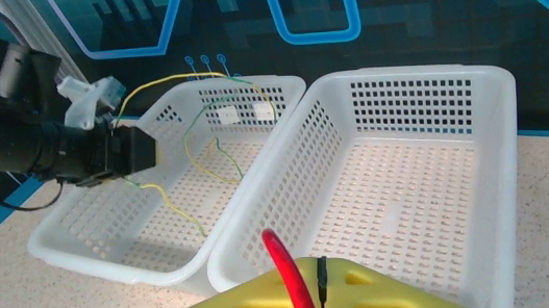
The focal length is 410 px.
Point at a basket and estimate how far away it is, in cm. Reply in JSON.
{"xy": [389, 175], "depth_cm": 54.3}
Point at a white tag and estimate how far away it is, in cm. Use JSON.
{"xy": [228, 116], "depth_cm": 69.3}
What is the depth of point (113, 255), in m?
0.555
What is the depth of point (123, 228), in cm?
57.9
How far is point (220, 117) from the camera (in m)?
0.700
